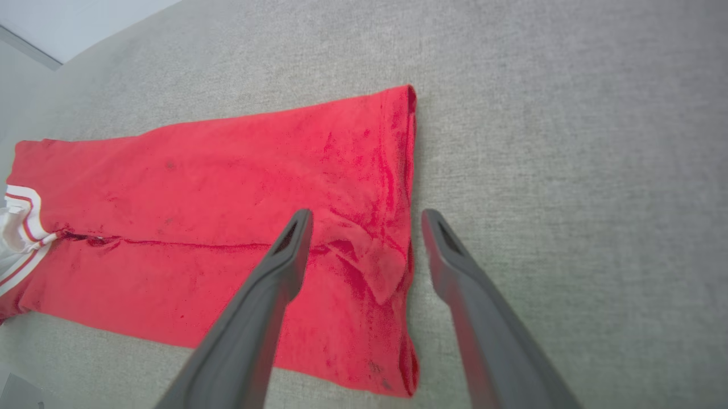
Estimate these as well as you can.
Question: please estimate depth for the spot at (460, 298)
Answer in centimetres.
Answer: 7.4 centimetres

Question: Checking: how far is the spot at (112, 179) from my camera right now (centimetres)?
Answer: 21.7 centimetres

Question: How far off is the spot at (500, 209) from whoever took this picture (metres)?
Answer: 0.130 metres

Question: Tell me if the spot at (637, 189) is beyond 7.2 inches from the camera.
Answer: no

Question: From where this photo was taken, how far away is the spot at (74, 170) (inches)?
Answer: 9.8 inches

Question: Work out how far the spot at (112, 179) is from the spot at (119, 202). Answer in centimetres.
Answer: 2.5 centimetres

